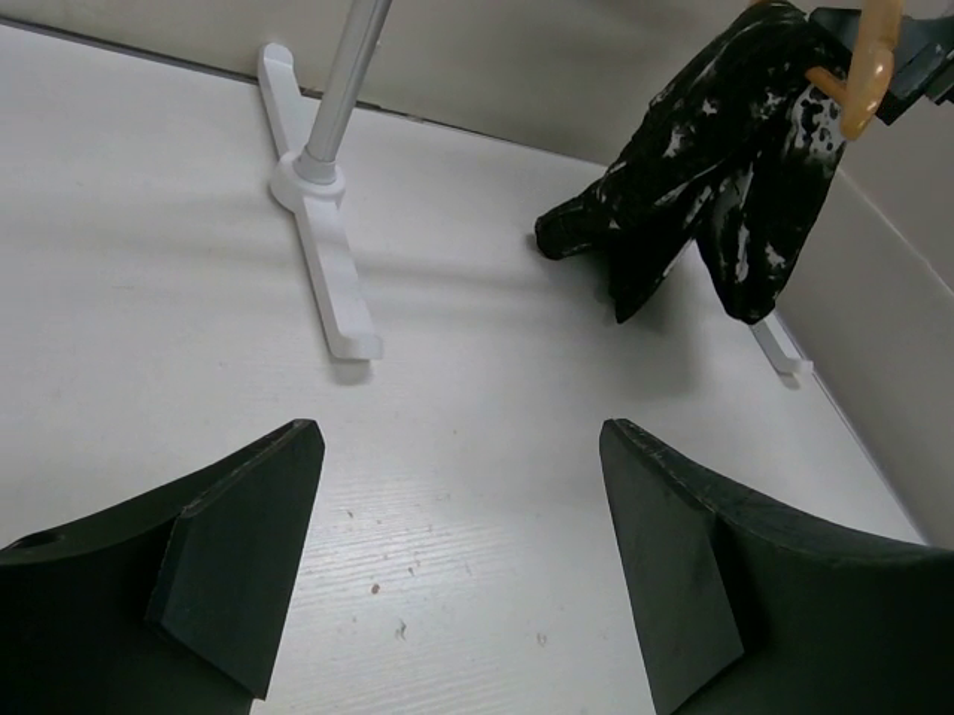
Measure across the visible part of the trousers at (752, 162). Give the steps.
Actual size ≈ 26.8 cm
Endpoints: (614, 307), (843, 67)
Size in pixels = √((843 - 614)² + (307 - 67)²) = 332 px
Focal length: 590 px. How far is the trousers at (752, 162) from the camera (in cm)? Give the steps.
Distance from the camera = focal length · actual size / size in pixels = 590 · 26.8 / 332 = 47.6 cm
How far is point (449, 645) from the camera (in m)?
0.331
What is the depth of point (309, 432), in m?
0.141
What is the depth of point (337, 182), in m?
0.489
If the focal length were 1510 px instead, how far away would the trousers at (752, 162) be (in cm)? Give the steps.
Distance from the camera = focal length · actual size / size in pixels = 1510 · 26.8 / 332 = 121.9 cm
